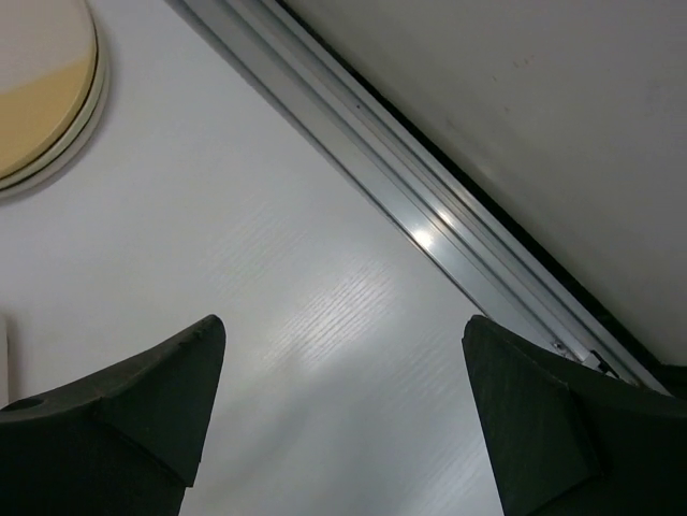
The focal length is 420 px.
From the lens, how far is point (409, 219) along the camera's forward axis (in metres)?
0.321

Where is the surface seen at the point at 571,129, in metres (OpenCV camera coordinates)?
(0.137, -0.081, 0.258)

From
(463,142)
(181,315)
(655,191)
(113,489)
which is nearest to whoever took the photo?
(113,489)

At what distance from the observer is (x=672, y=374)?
30.3 cm

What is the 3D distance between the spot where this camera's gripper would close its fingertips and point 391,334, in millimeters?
157

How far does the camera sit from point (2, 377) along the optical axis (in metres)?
0.264

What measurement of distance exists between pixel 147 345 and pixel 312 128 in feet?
0.667

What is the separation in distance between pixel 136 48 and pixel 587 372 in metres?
0.391

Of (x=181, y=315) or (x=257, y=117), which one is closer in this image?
(x=181, y=315)

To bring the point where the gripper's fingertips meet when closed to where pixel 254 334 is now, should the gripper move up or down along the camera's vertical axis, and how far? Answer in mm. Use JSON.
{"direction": "down", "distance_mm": 28}

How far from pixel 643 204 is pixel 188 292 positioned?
0.303 metres

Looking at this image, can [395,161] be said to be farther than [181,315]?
Yes

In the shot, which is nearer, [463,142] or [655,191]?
[655,191]

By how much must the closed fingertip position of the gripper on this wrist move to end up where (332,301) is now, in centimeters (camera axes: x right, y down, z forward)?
(-1.0, 0.6, 15.3)

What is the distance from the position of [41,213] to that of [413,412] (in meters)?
0.305

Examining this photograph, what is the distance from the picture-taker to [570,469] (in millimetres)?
78

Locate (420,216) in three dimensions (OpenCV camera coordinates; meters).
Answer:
(0.055, -0.034, 0.323)

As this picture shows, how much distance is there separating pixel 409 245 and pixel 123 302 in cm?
20.8

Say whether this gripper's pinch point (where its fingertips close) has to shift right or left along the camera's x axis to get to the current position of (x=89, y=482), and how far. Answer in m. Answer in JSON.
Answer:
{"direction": "left", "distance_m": 0.042}

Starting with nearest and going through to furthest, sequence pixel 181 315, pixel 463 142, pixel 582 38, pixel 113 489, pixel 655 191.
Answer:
pixel 113 489 < pixel 582 38 < pixel 655 191 < pixel 181 315 < pixel 463 142

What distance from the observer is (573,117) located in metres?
0.251

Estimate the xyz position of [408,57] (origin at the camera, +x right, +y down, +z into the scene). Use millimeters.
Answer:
(46, -155, 321)

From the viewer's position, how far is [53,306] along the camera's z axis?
0.959ft

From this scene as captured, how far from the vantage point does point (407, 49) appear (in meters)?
0.317

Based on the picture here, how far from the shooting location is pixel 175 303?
0.970 ft

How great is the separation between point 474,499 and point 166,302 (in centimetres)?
24.8

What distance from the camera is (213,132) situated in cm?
32.8
